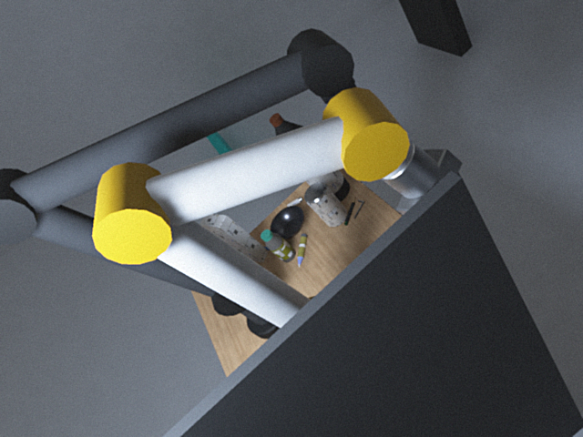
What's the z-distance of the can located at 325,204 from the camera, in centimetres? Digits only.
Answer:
115.5
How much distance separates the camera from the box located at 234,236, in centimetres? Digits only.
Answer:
121.7
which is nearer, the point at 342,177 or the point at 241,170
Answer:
point at 241,170
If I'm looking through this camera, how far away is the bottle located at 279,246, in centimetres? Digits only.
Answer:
120.1
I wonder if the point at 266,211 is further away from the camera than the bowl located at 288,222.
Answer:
Yes.
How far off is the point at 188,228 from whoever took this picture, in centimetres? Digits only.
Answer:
66.2
